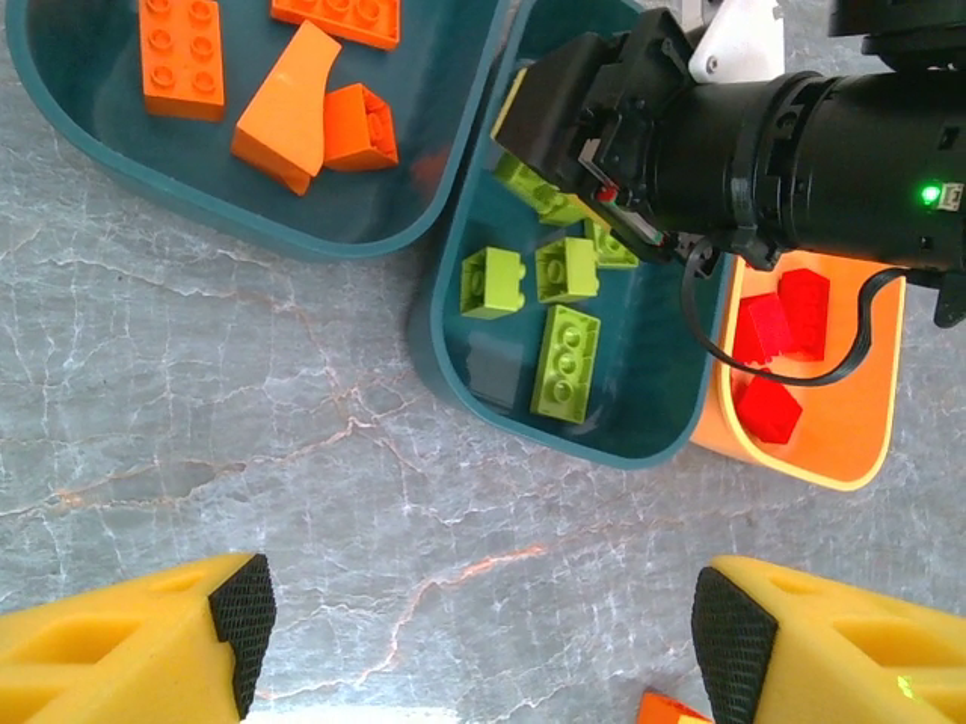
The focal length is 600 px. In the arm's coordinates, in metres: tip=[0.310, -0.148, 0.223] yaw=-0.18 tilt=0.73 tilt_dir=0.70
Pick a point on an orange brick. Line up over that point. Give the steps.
Orange brick: pixel (183, 71)
Spot straight below the gripper: (266, 476)
Error right in the image ≈ -0.042 m
Error up in the image ≈ 0.178 m
Image right, in the arm's axes = (cos(yaw), sin(yaw)) = (cos(-0.18), sin(-0.18)) = (0.984, -0.179)
Image up, in the arm's axes = (-sin(yaw), cos(yaw)) = (0.179, 0.984)
Move = error right · image right + error up · image up = -0.042 · (0.984, -0.179) + 0.178 · (0.179, 0.984) = (-0.009, 0.183) m
Target = tip + move = (0.310, -0.148) + (-0.009, 0.183) = (0.301, 0.035) m
Distance to move = √((-0.009)² + 0.183²) = 0.183 m
Lined up already (within 0.02 m)? 0.183 ≥ 0.02, so no
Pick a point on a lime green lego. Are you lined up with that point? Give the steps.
Lime green lego: pixel (571, 332)
Spot straight below the gripper: (266, 476)
Error right in the image ≈ 0.169 m
Error up in the image ≈ 0.076 m
Image right, in the arm's axes = (cos(yaw), sin(yaw)) = (cos(-0.18), sin(-0.18)) = (0.984, -0.179)
Image up, in the arm's axes = (-sin(yaw), cos(yaw)) = (0.179, 0.984)
Move = error right · image right + error up · image up = 0.169 · (0.984, -0.179) + 0.076 · (0.179, 0.984) = (0.180, 0.045) m
Target = tip + move = (0.310, -0.148) + (0.180, 0.045) = (0.490, -0.103) m
Distance to move = √(0.180² + 0.045²) = 0.186 m
Lined up (within 0.02 m)? 0.186 ≥ 0.02, so no
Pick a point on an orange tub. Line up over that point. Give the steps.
Orange tub: pixel (836, 451)
Spot straight below the gripper: (266, 476)
Error right in the image ≈ 0.369 m
Error up in the image ≈ -0.001 m
Image right, in the arm's axes = (cos(yaw), sin(yaw)) = (cos(-0.18), sin(-0.18)) = (0.984, -0.179)
Image up, in the arm's axes = (-sin(yaw), cos(yaw)) = (0.179, 0.984)
Move = error right · image right + error up · image up = 0.369 · (0.984, -0.179) + (-0.001) · (0.179, 0.984) = (0.363, -0.067) m
Target = tip + move = (0.310, -0.148) + (0.363, -0.067) = (0.673, -0.215) m
Distance to move = √(0.363² + (-0.067)²) = 0.369 m
Lined up already (within 0.02 m)? 0.369 ≥ 0.02, so no
